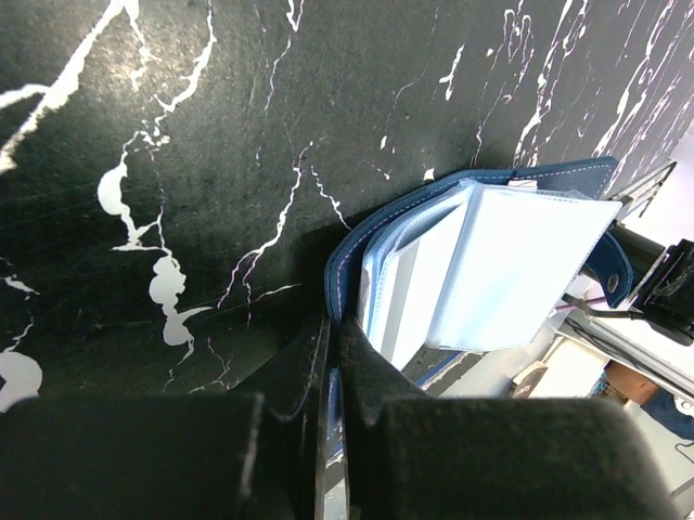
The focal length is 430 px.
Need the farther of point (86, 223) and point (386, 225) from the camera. point (386, 225)
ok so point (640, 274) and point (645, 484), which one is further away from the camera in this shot point (640, 274)
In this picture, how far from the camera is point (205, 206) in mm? 92
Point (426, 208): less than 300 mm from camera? Yes
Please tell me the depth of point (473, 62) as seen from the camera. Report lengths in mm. 133
